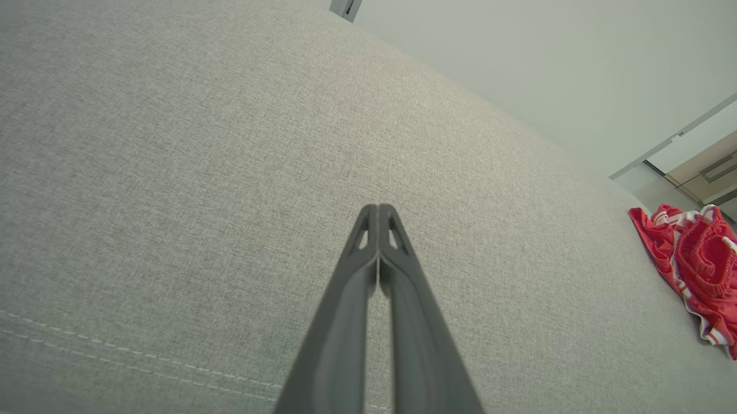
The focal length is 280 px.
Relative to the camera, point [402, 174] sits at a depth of 8.9 inches.
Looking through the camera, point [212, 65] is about 8.1 inches away.
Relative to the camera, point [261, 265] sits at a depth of 6.1 inches.
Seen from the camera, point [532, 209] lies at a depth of 11.1 inches.
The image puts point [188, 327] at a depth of 5.2 inches.
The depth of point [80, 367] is 4.5 inches.
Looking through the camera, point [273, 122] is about 7.9 inches away.
